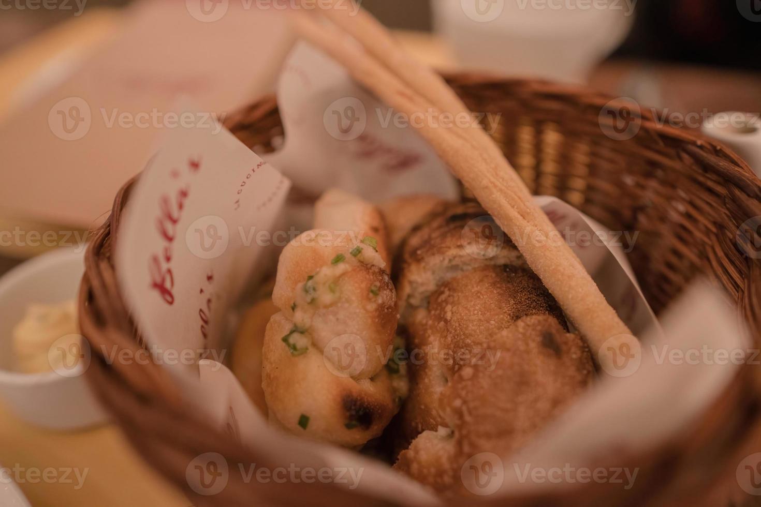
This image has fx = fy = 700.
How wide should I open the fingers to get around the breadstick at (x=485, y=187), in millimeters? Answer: around 15 millimeters
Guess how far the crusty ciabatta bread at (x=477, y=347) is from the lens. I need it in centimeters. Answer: around 21.7 centimeters
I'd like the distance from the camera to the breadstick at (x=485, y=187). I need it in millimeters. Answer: around 241 millimeters
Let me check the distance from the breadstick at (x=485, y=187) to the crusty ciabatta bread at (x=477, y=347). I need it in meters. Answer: around 0.058 meters
